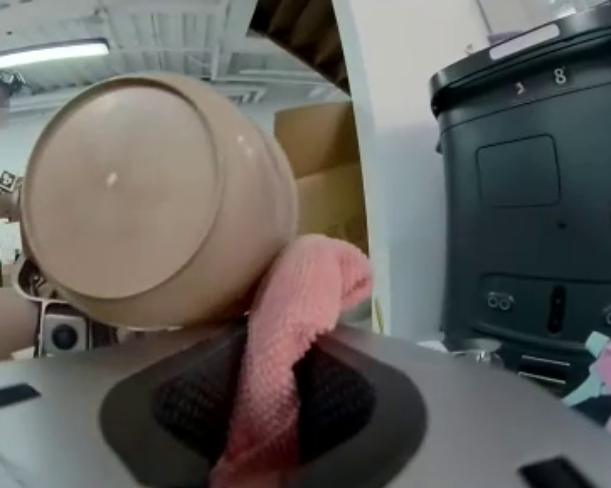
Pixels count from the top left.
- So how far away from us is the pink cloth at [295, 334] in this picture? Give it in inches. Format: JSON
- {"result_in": 3.7}
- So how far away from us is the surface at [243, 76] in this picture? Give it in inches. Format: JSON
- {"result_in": 104.4}
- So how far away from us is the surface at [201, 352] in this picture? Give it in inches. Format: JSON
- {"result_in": 3.1}
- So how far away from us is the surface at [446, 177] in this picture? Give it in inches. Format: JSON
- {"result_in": 22.6}
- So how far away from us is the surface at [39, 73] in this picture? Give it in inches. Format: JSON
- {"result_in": 65.0}
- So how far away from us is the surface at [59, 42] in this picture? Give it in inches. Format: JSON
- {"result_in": 43.8}
